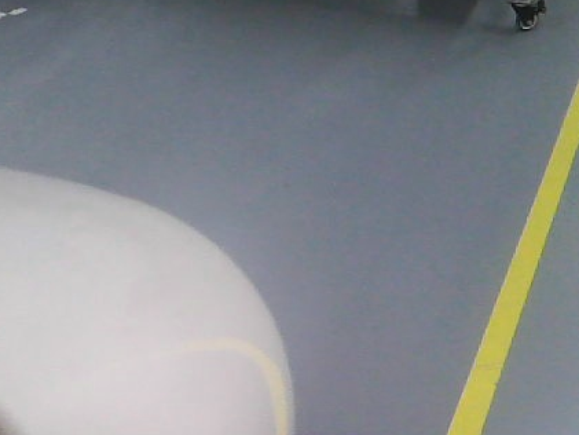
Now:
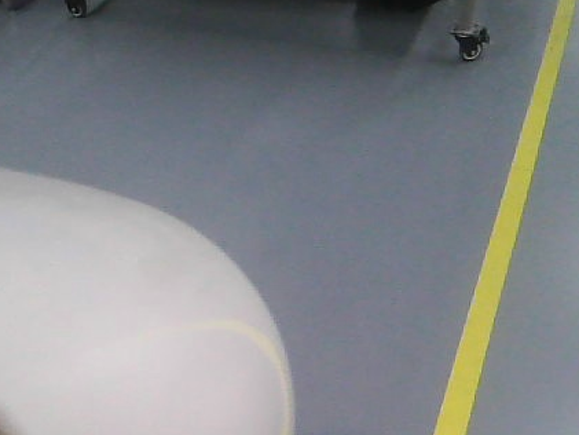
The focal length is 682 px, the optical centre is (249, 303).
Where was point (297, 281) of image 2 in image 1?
[349, 219]
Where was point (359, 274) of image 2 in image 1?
[407, 215]
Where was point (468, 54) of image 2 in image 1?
[524, 23]
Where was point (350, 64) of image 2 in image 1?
[408, 30]
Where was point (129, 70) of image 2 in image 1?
[198, 31]
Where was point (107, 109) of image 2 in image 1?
[177, 65]
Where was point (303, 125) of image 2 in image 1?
[360, 84]
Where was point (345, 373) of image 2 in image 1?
[390, 298]
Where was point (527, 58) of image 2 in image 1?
out of view
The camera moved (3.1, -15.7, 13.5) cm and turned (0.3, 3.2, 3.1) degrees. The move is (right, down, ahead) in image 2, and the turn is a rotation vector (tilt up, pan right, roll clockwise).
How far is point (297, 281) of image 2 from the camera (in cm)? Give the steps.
Same point in image 1: (349, 219)
Lens distortion: small
Corrected for the turn = (349, 219) rotated by (-0.3, -3.2, -3.1) degrees = (306, 219)
Parallax in y = 219 - 281 = -62 px
Pixels from centre = 219 - 303 = -84 px
Depth = (focal length * move down - pixels from centre * move ahead) / parallax = (682 * (-15.7) - (-84) * 13.5) / (-62) = (-10707.4 - (-1134)) / (-62) = -9573.4 / (-62) = 154.4 cm
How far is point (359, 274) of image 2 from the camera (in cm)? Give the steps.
Same point in image 1: (407, 215)
Lens distortion: small
Corrected for the turn = (407, 215) rotated by (-0.3, -3.2, -3.1) degrees = (362, 212)
Parallax in y = 212 - 274 = -62 px
Pixels from centre = 212 - 303 = -91 px
Depth = (focal length * move down - pixels from centre * move ahead) / parallax = (682 * (-15.7) - (-91) * 13.5) / (-62) = (-10707.4 - (-1228.5)) / (-62) = -9478.9 / (-62) = 152.9 cm
